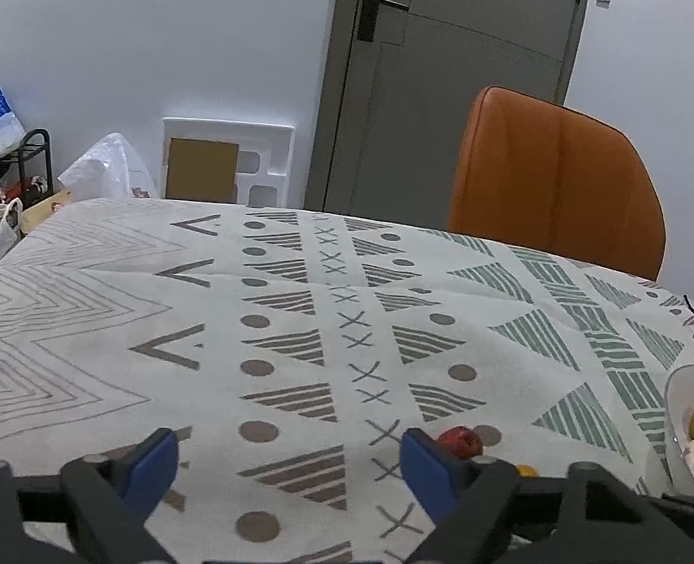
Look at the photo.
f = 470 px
### In this picture, how far from the camera is point x=590, y=529, in cm? Digits only.
6.3

### Which is more close to camera, point x=376, y=485 or point x=496, y=324?
point x=376, y=485

### If you measured straight from point x=73, y=156 to point x=120, y=510 with a ruler, what would you get, in cm? Digits only.
181.5

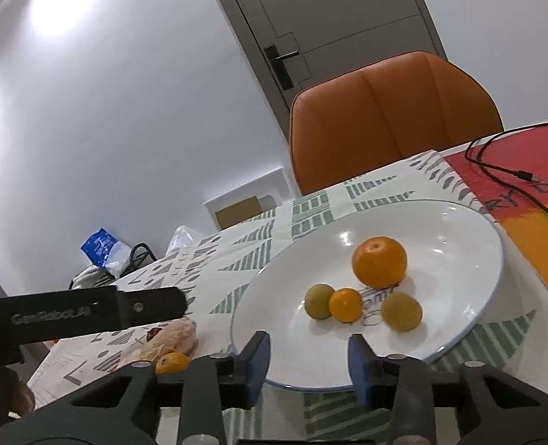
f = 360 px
### In this picture, how far from the camera is point x=12, y=261, in cm? Digits only.
225.8

### Which is more close to camera, point x=204, y=282 or point x=17, y=199?
point x=204, y=282

### If you measured straight from point x=537, y=203 to point x=12, y=261 with a ruler, what would you get, in cm? Digits only.
306.2

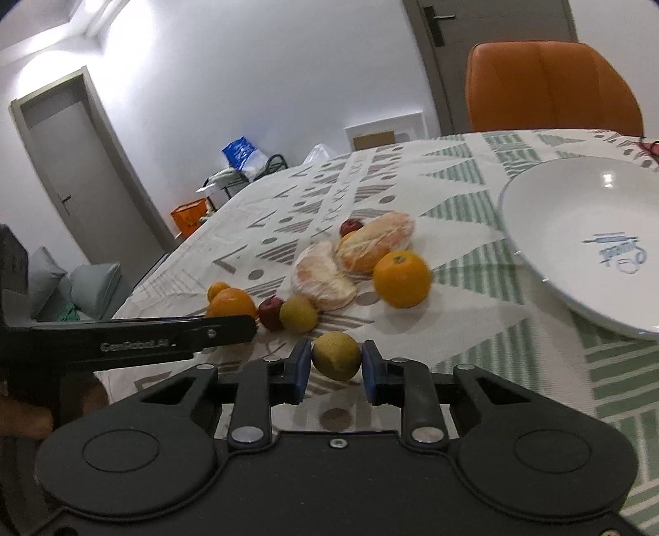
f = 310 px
### In this picture, how far from the camera is point x=255, y=104, in cm? Digits only.
169.4

### Which is more close to camera, point x=251, y=211 or point x=410, y=417?
point x=410, y=417

### If you measured straight from point x=165, y=38 to point x=251, y=211 with a ruler, what would you get, in cm? Digits only.
214.6

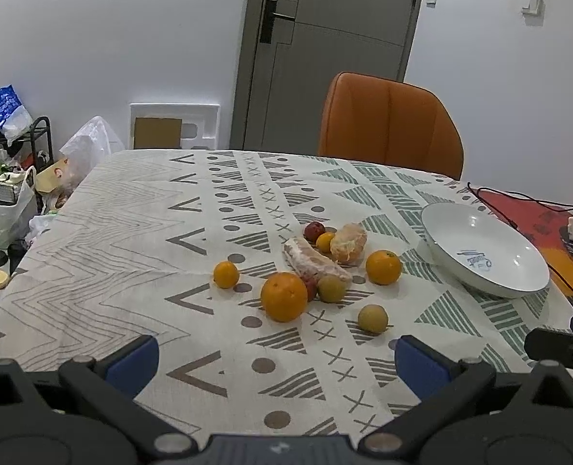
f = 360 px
### In this picture, how far from the camera is point x=83, y=117, in cm? Digits only.
159.5

### Which is more close to camera, point x=364, y=252 or point x=306, y=329?
point x=306, y=329

### If you measured straight from point x=35, y=72 to point x=230, y=109 with a ruler, what would you get, in cm? Digits only.
109.7

